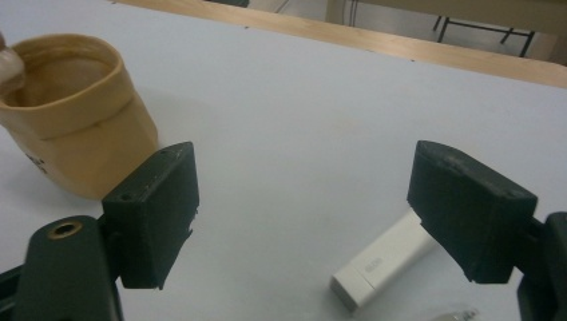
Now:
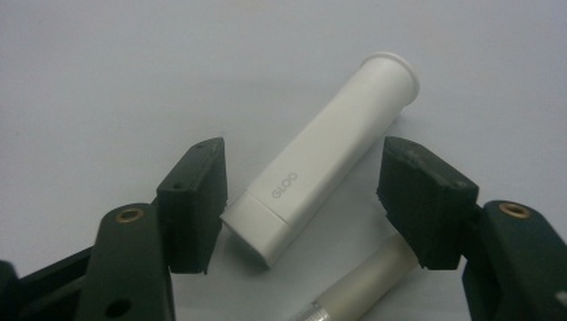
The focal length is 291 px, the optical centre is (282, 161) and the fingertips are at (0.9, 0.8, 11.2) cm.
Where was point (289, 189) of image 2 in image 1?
[377, 268]
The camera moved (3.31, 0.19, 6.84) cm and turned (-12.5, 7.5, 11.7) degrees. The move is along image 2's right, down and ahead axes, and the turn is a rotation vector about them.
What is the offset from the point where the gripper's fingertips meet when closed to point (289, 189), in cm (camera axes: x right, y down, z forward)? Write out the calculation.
In image 1: (377, 268)
Lens distortion: small
With the camera's turn undone = (377, 268) rotated by (12.5, -7.5, -11.7) degrees = (345, 182)
Shift in x = 345 - 289 = 56 px
Pixels from centre = 345 - 282 = 63 px
Depth = (focal length * move right - pixels from centre * move ahead) / shift = (291 * 3.31 - 63 * 6.84) / 56 = (963.21 - 430.92) / 56 = 532.29 / 56 = 9.5 cm
Right of the camera = (x - centre x) * depth / focal length = (289 - 282) * 9.5 / 291 = 0.2 cm
Down from the camera = (y - centre y) * depth / focal length = (189 - 161) * 9.5 / 291 = 0.9 cm
From the fingertips = (right, down, depth) - fingertips = (0.2, 0.9, 9.5) - (0.9, 0.8, 11.2) = (-0.7, 0.1, -1.7) cm
Is that point where the fingertips would close? yes
